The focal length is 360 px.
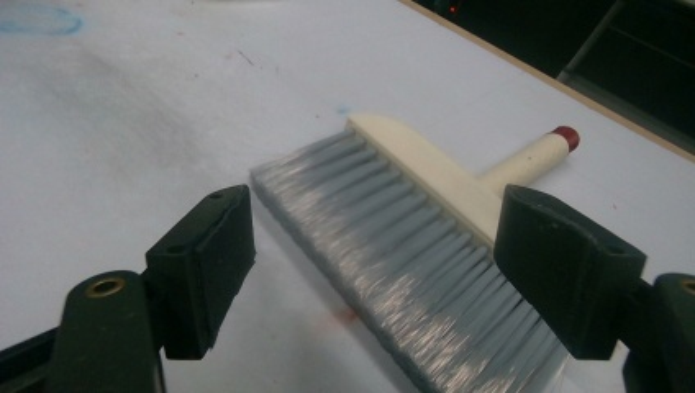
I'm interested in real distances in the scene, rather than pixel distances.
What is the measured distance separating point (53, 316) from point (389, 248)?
128 mm

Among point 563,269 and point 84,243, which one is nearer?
point 563,269

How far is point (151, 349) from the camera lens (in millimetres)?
50

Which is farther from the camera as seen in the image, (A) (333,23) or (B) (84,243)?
(A) (333,23)

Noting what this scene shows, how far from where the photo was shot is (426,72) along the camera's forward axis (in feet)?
1.101

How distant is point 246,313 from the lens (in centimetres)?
14.0

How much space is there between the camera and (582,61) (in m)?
1.380

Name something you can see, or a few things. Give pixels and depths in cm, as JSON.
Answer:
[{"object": "red-tipped handle", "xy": [566, 133], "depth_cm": 26.6}]

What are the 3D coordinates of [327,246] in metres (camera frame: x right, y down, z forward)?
(-0.009, 0.022, 0.157)

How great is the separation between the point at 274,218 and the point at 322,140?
7.3cm

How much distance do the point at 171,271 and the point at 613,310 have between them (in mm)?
84

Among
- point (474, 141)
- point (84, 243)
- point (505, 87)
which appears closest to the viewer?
point (84, 243)

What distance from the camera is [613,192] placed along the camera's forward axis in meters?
0.271

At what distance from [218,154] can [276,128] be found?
42 millimetres

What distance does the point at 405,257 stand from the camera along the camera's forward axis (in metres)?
0.163

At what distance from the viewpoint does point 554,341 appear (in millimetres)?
156

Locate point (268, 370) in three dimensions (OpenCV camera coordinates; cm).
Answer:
(-2.9, 6.3, 12.9)

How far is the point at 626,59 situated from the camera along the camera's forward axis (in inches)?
50.65
